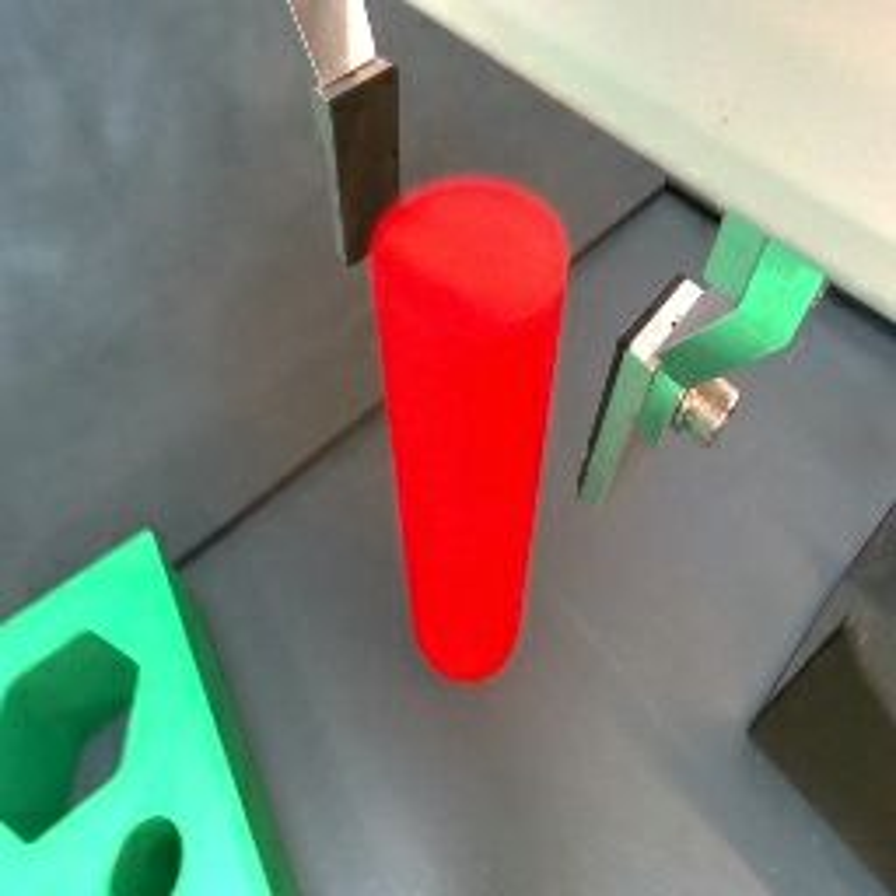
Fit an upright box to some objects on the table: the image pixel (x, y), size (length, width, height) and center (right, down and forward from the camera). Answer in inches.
1. red cylinder: [470, 274]; [1.9, 1.8, 6.1]; [0.3, 0.5, 7.7] in

